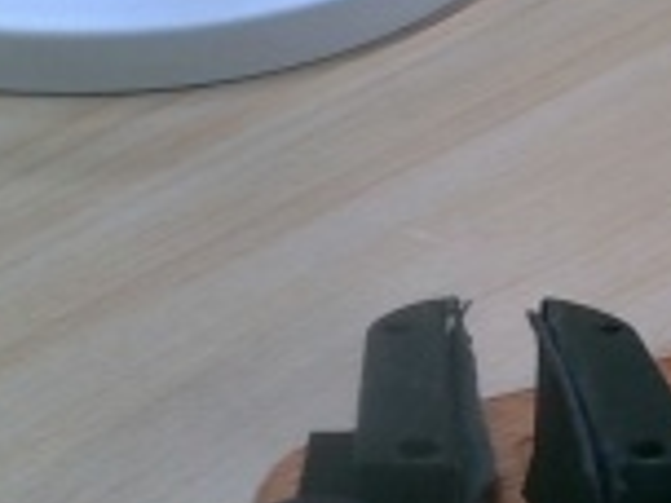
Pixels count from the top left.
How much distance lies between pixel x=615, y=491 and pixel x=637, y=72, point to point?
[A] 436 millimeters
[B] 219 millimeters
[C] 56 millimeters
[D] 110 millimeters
[D] 110 millimeters
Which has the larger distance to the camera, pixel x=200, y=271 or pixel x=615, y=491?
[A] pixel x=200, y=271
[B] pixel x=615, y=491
[A] pixel x=200, y=271
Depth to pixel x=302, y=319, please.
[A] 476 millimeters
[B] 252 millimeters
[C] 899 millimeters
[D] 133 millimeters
[D] 133 millimeters
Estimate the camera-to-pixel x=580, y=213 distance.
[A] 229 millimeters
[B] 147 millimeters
[B] 147 millimeters
